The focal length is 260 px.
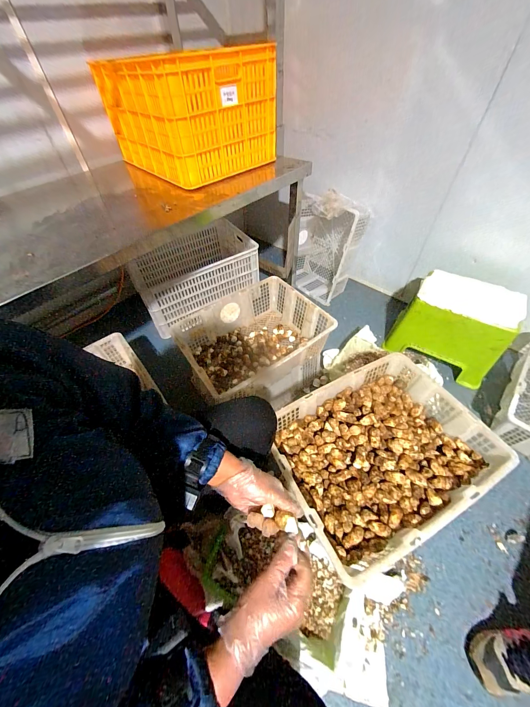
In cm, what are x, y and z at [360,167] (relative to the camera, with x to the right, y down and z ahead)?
(43.6, -86.7, 119.4)

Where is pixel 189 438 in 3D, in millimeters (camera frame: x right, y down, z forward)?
(-125, 135, 429)

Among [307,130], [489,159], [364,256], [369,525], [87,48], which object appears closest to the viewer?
[369,525]

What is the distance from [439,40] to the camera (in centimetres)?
84.9

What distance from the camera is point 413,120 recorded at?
40.71 inches

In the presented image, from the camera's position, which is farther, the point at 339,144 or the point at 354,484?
the point at 339,144

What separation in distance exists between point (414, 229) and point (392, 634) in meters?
1.436

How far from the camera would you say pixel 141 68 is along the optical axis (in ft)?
2.014

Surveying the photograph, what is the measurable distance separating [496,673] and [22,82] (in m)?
1.967

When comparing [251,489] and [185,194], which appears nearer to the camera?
[251,489]

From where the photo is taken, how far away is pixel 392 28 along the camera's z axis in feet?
2.923

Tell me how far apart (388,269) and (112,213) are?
1.296m

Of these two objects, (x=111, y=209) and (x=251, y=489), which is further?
(x=111, y=209)

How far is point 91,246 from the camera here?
1034 mm

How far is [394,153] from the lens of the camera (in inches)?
44.36

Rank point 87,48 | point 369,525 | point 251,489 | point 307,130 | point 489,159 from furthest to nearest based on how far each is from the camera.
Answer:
point 307,130 → point 489,159 → point 87,48 → point 369,525 → point 251,489

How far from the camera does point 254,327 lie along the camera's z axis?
1.094 m

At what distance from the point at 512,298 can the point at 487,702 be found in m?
1.064

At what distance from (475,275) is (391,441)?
927 mm

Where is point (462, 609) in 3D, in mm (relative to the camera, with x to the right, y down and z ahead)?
(483, 626, 715)

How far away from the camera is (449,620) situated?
0.700 metres

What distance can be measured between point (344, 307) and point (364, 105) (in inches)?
33.48

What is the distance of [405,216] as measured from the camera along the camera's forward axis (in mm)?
1244
